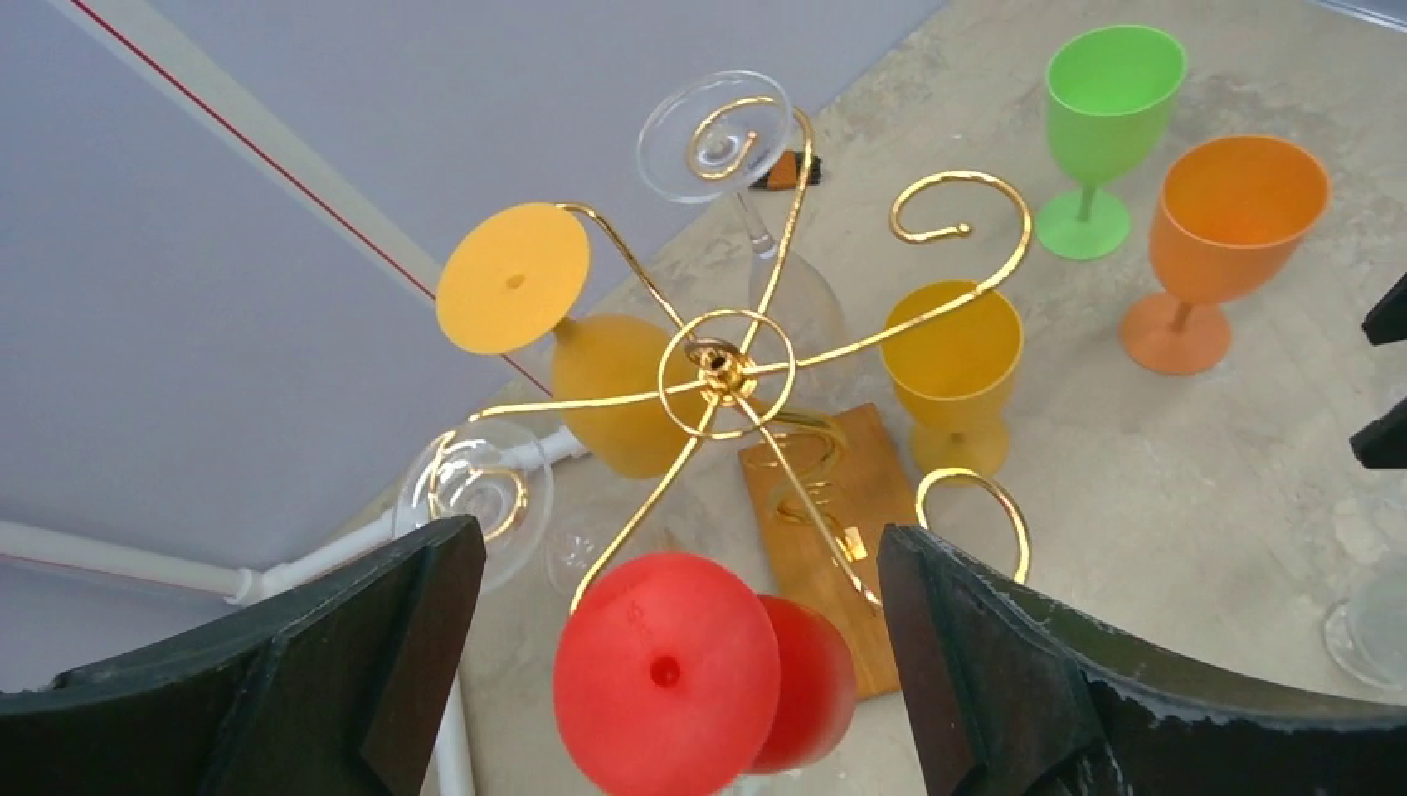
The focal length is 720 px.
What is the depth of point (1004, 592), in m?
0.10
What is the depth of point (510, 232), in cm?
31.8
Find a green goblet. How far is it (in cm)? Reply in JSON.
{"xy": [1115, 70], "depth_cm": 49.6}
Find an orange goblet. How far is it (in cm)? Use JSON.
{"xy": [1243, 199], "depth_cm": 44.4}
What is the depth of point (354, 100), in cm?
49.0
